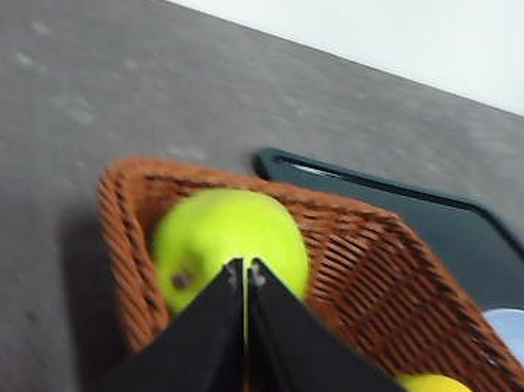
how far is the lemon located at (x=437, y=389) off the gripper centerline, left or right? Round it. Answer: 8 cm right
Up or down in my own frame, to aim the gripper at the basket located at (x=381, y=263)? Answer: down
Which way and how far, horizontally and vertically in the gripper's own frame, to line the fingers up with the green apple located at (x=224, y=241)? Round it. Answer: 1 cm left / 6 cm down
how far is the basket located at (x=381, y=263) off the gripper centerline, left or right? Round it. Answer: 8 cm right
